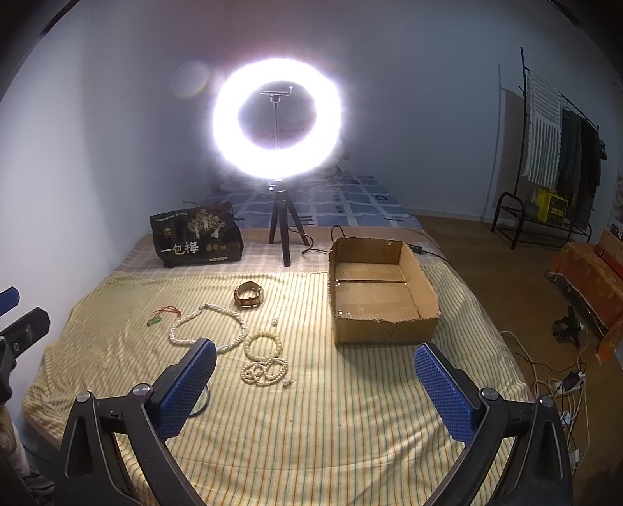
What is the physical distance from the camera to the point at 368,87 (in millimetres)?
1342

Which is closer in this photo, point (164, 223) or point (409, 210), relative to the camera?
point (164, 223)

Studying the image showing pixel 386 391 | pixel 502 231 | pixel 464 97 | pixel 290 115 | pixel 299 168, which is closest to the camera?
pixel 386 391

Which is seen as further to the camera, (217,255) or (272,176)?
(217,255)

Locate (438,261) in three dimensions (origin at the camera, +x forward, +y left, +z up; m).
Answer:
(0.567, -0.328, 0.022)

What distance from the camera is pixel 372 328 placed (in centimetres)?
32.7

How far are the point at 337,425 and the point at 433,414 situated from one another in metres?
0.131

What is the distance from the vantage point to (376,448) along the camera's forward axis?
0.222m

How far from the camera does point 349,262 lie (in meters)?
0.559

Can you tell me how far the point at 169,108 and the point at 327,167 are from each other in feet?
2.852

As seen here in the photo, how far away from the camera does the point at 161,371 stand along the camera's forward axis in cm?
30.4

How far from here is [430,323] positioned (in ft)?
1.046

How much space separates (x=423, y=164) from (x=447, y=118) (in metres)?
0.470

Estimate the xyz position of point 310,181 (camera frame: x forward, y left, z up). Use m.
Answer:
(1.264, 0.016, 0.490)

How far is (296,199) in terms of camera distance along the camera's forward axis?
1.086 meters

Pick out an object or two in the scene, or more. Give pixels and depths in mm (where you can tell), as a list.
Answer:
- open cardboard box (384, 336): 339 mm
- bundled pearl strand (264, 371)
- tiny white bead (274, 322): 405 mm
- clothes rack (561, 155)

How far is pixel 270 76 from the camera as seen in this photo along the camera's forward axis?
1.213ft

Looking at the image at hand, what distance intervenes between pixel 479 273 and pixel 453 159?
1055mm
